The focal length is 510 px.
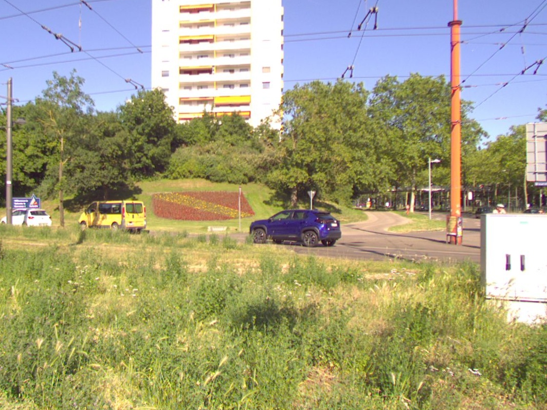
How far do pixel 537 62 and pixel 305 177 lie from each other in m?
30.2

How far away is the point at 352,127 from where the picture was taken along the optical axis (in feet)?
246

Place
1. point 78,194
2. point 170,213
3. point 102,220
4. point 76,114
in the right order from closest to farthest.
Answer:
1. point 76,114
2. point 102,220
3. point 78,194
4. point 170,213

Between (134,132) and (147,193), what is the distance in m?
6.38

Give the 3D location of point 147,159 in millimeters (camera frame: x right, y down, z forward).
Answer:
(-12907, -4526, 51279)

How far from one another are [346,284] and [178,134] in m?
49.2

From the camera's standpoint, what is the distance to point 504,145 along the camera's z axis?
72.4 m

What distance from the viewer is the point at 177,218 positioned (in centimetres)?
4267

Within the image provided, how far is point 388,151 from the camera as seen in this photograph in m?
73.4

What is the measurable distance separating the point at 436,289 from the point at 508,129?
72615 mm

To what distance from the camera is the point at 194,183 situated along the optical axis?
5287cm

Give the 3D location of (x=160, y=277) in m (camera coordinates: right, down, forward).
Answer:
(-1.87, 1.18, 8.38)

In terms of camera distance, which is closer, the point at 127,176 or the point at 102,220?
the point at 102,220

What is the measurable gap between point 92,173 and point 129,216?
586 inches

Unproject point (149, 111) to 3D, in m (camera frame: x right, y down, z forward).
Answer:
(-12.62, -9.30, 51.11)

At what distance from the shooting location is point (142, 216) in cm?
2870

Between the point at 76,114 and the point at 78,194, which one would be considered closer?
the point at 76,114

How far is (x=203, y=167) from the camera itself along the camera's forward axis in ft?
174

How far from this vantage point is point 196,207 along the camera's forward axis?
46.3 metres

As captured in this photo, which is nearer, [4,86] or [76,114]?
[76,114]

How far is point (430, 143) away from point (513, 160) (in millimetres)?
9843

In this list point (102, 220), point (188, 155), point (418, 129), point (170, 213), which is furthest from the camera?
point (418, 129)

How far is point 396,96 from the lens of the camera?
75.2 m
